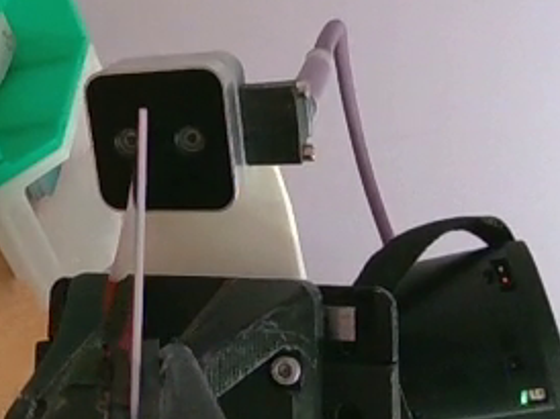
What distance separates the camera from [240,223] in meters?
0.235

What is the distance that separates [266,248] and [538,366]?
10.4cm

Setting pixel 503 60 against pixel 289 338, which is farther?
pixel 503 60

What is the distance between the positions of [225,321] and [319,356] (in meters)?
0.032

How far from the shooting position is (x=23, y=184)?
537 millimetres

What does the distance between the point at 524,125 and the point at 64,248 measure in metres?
0.427

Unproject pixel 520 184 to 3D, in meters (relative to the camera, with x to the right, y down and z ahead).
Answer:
(0.212, -0.025, 0.775)

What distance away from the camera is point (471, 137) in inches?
30.53

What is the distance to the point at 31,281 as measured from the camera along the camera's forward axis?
588 millimetres

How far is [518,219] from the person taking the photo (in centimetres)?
77.8

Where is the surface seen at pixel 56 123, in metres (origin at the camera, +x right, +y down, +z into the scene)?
(-0.159, -0.060, 0.554)

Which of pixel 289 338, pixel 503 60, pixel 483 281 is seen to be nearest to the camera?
pixel 289 338

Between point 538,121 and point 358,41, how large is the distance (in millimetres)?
174

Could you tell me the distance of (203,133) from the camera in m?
0.220

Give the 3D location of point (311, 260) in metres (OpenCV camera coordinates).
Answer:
(0.028, 0.047, 0.799)

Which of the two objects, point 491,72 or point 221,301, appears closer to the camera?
point 221,301

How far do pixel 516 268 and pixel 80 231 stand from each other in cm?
42.5

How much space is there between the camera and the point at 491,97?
2.527 feet

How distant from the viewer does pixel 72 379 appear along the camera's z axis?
85 millimetres

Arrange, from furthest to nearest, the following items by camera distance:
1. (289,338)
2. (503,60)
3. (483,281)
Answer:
(503,60) → (483,281) → (289,338)

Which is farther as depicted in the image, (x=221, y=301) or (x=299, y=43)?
(x=299, y=43)

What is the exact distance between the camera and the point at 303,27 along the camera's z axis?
782 mm

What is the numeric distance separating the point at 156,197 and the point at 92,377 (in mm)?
144
